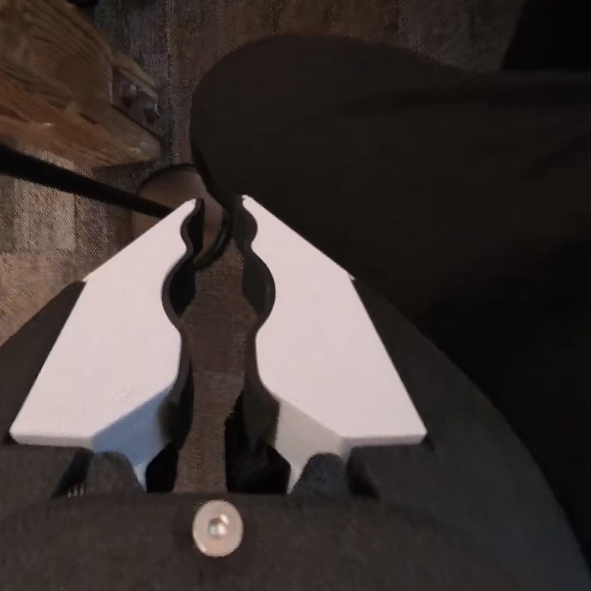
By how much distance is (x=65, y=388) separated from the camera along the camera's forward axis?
6.7cm

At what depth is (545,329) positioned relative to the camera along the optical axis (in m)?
0.14

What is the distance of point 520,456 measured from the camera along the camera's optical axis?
7.2 cm

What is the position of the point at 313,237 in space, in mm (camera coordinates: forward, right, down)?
(150, 5, -23)

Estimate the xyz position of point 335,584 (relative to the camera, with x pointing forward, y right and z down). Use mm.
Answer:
(51, 3, 31)

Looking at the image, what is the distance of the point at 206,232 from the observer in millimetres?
849

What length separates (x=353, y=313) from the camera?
0.09m

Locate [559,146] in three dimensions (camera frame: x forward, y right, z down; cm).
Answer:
(14.0, 8.0, -4.9)

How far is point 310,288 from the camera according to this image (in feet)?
0.31

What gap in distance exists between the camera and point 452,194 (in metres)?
0.14

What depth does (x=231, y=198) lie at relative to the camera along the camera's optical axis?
0.527 ft

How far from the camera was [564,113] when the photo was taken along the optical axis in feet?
0.47
